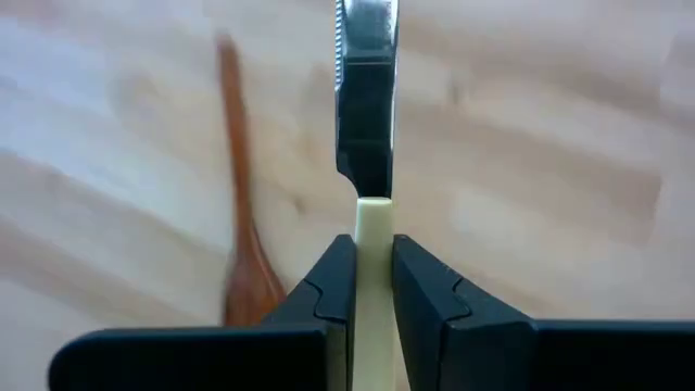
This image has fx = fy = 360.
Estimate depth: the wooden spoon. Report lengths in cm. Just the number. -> 20.5
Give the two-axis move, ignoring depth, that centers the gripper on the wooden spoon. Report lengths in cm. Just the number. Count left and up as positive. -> 6.3, -6.9
